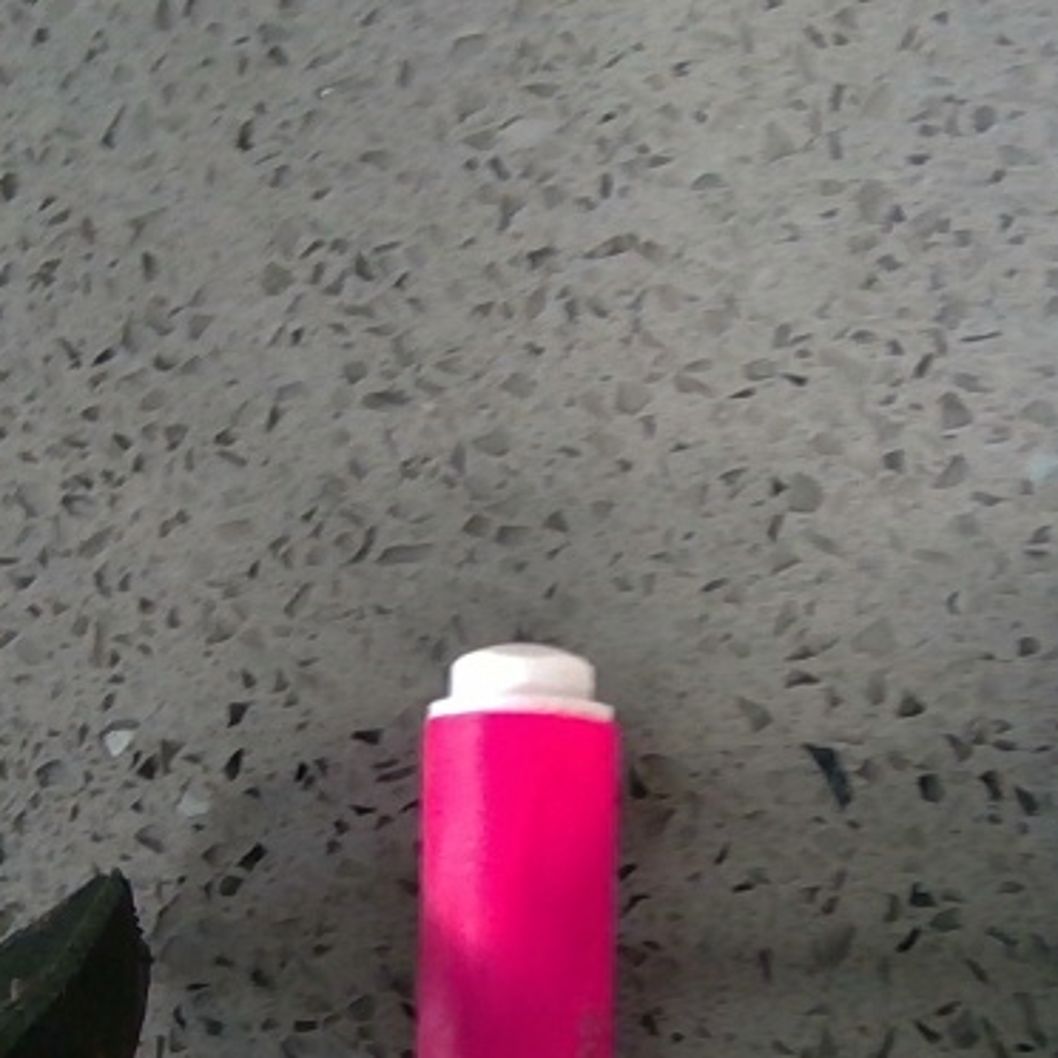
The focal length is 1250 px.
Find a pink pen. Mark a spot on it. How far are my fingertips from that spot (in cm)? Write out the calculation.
Where the fingertips would meet: pixel (632, 915), depth ≈ 10.0 cm
Pink pen: pixel (516, 772), depth ≈ 9.8 cm
Forward = object depth − fingertip depth = 9.8 − 10.0 = -0.2 cm
Right of the fingertips ≈ -0.9 cm
Down from the fingertips ≈ -1.2 cm
Distance = √(forward² + right² + down²) = √((-0.2)² + (-0.9)² + (-1.2)²) = 1.5 cm
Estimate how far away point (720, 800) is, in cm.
10.8
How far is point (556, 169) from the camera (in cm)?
12.2
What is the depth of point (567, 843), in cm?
9.8
